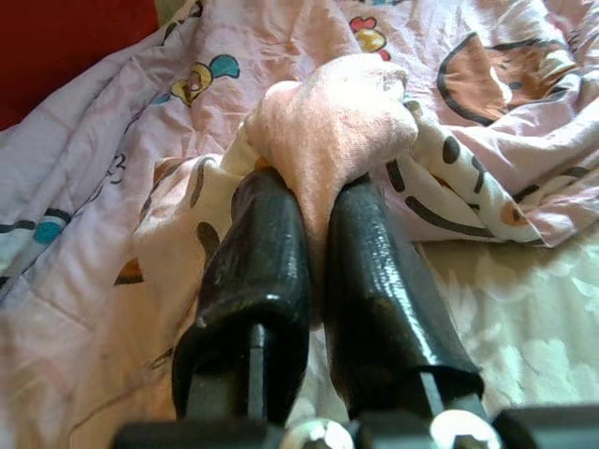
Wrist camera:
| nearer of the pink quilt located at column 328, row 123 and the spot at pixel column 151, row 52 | pink quilt located at column 328, row 123 |
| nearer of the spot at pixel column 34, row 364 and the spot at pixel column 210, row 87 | spot at pixel column 34, row 364 |
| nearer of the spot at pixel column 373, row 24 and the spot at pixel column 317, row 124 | spot at pixel column 317, row 124 |
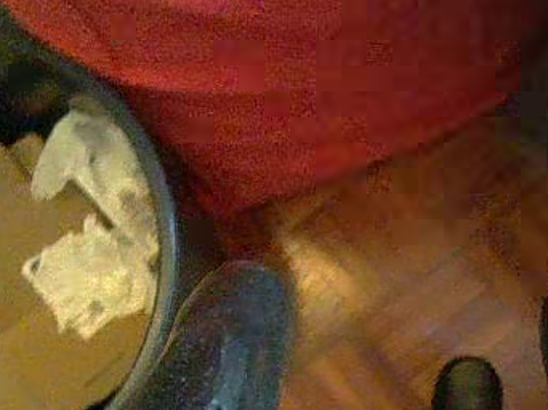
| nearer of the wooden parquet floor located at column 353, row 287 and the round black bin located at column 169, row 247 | round black bin |
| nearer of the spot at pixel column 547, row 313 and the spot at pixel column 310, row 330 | spot at pixel column 547, row 313 |
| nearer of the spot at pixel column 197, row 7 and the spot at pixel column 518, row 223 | spot at pixel column 197, row 7 |
